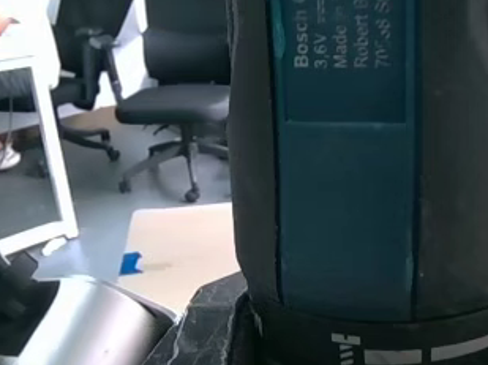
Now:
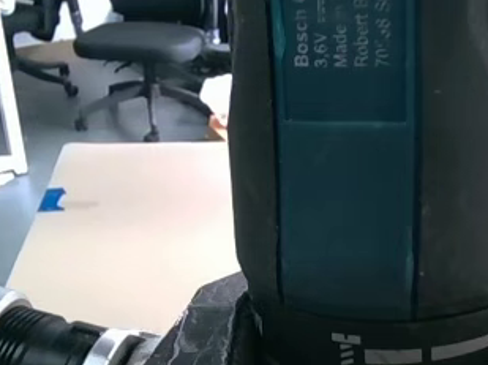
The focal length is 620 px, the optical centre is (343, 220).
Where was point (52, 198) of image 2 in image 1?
[130, 261]
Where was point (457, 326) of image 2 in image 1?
on the gripper
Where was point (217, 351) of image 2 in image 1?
on the gripper
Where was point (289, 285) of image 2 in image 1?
on the gripper
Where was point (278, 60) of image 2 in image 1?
on the gripper
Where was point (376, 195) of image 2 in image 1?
moved
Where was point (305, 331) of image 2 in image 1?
on the gripper
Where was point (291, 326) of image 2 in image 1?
on the gripper
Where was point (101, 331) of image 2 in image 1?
out of view
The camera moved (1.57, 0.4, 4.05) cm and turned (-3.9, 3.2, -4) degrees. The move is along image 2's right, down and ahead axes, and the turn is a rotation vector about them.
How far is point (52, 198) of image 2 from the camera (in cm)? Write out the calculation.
In image 1: (130, 261)
Lens distortion: small
Corrected for the turn = (130, 261) rotated by (3.9, -3.2, 4) degrees = (90, 203)
Parallax in x = 90 - 52 = 38 px
Pixels from centre = 90 - 343 = -253 px
Depth = (focal length * move right - pixels from centre * move ahead) / parallax = (620 * 1.57 - (-253) * 4.05) / 38 = (973.4 - (-1024.65)) / 38 = 1998.05 / 38 = 52.6 cm
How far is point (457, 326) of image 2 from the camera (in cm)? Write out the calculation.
In image 1: it moves with the camera, so can't triangulate
Estimated depth ≈ 6.9 cm
